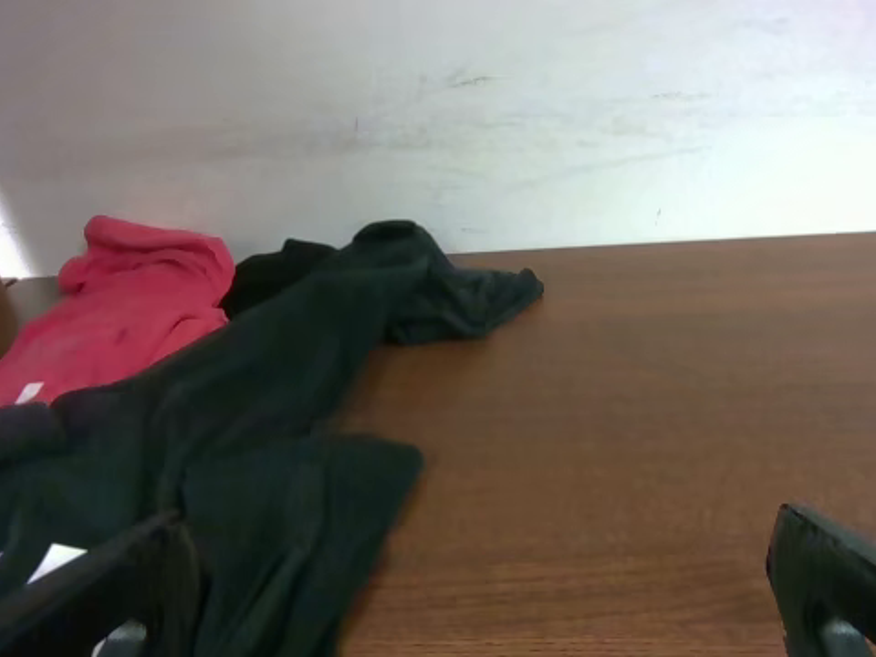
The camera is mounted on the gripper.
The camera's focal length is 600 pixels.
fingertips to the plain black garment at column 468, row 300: 38.6 centimeters
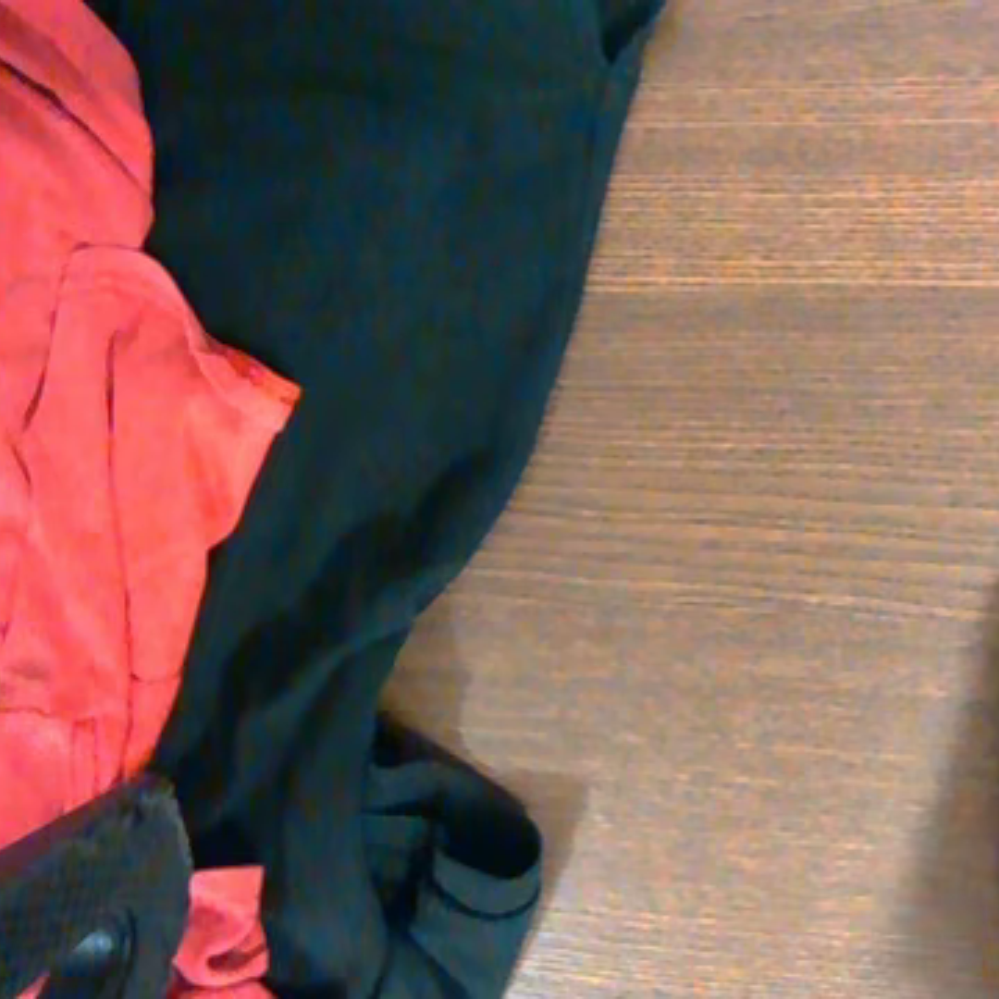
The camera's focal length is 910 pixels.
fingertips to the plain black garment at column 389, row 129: 26.5 centimeters
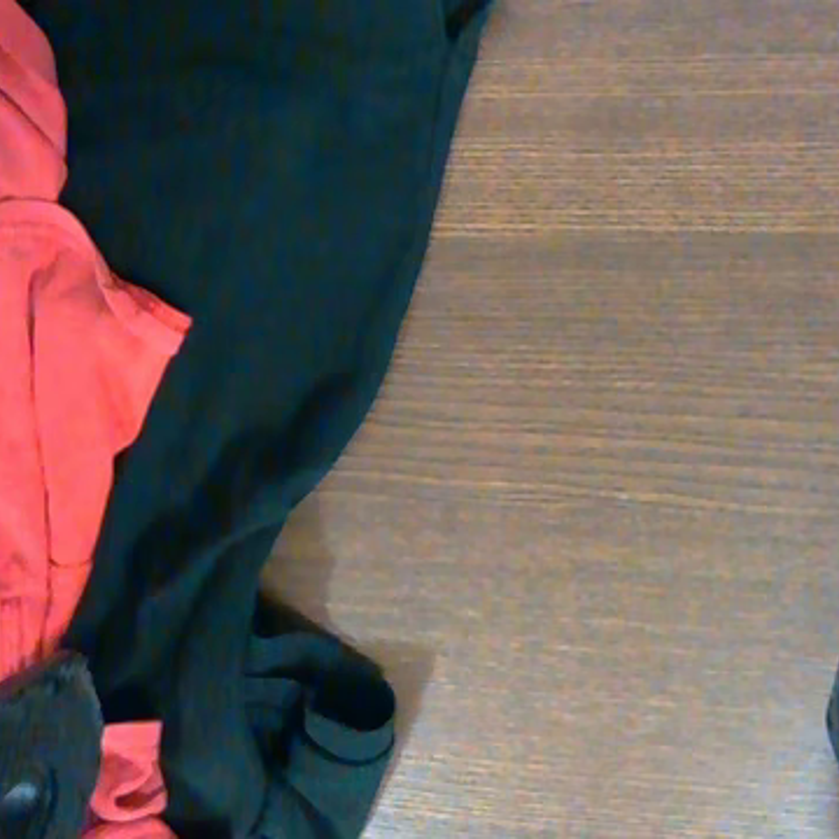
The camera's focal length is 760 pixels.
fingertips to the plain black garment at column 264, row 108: 26.4 centimeters
